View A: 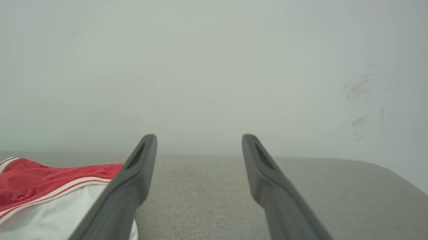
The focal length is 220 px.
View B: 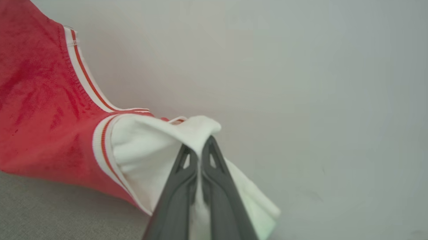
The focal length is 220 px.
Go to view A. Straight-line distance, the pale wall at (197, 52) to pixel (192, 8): 10.0 centimeters.
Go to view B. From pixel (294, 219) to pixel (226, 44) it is 33.4 centimeters.
